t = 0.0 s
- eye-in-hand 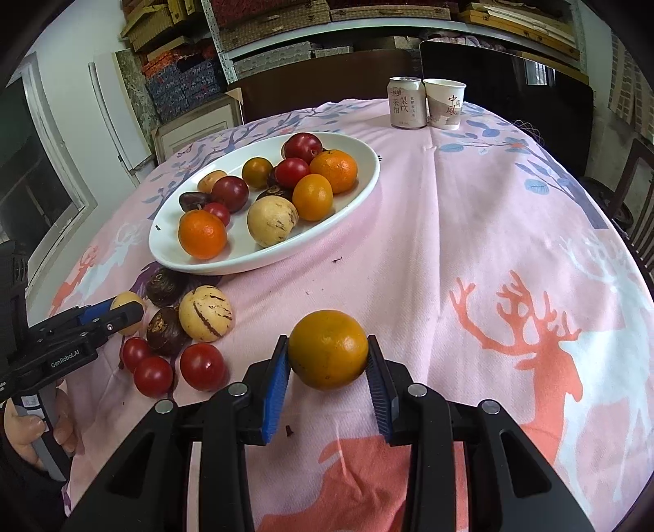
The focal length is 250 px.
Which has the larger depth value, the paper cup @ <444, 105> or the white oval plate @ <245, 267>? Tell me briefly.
Farther: the paper cup
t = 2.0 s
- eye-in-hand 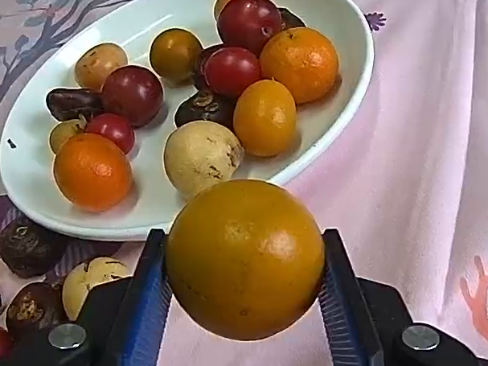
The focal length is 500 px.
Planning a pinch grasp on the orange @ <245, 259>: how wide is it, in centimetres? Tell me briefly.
Maybe 3.4 centimeters.
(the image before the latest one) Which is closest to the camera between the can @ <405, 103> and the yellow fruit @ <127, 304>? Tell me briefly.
Should be the yellow fruit.
